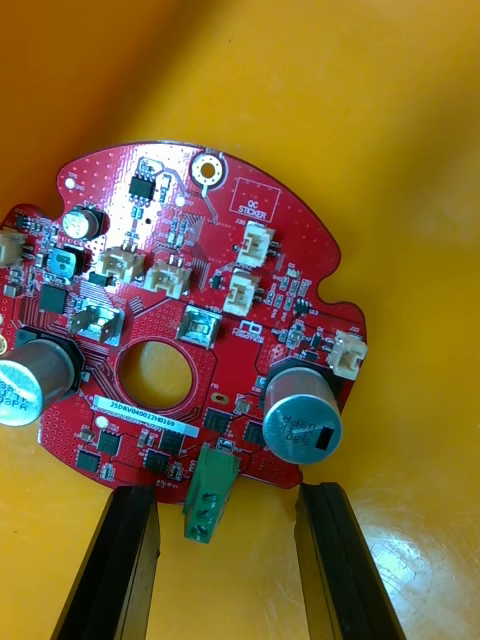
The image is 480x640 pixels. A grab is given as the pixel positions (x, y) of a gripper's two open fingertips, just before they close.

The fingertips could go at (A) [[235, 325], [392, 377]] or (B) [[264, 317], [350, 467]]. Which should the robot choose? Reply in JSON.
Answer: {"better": "B", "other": "slips"}

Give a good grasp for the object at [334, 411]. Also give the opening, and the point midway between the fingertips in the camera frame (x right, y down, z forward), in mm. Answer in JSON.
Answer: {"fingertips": [[246, 353], [365, 425]], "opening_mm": 32, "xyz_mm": [17, 18, 89]}

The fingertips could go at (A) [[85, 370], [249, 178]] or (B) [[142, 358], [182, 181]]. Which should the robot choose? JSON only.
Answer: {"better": "B", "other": "blocked"}

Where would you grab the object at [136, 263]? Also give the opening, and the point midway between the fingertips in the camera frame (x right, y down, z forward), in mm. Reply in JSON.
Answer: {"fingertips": [[133, 328], [161, 208]], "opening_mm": 28, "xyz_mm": [-19, -9, 88]}

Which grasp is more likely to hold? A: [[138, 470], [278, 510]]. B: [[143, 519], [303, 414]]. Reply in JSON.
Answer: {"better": "A", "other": "blocked"}

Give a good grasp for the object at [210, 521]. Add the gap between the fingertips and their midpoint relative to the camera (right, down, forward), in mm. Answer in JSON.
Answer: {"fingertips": [[150, 459], [266, 506]], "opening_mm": 32, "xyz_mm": [-5, 44, 99]}

